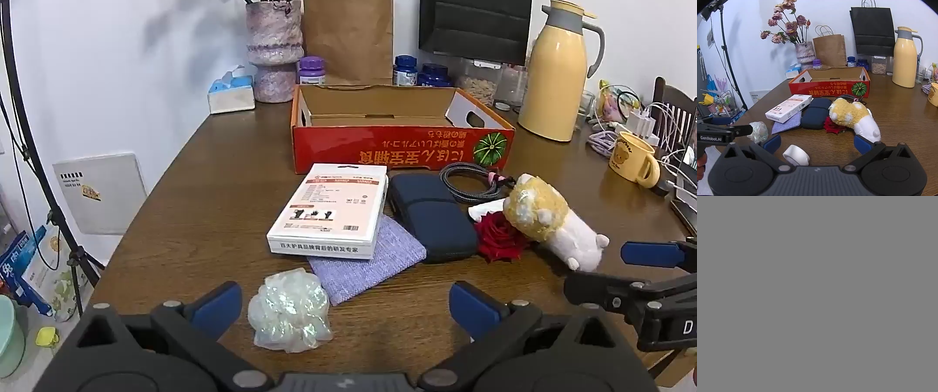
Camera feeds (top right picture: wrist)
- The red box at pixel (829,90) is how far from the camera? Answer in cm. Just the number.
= 42
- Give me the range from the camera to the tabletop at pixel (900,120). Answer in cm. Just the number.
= 27
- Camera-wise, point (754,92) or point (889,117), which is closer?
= point (889,117)
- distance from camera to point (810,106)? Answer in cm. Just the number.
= 35
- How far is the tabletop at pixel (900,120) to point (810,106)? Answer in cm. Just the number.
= 29
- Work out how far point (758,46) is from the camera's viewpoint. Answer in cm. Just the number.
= 86
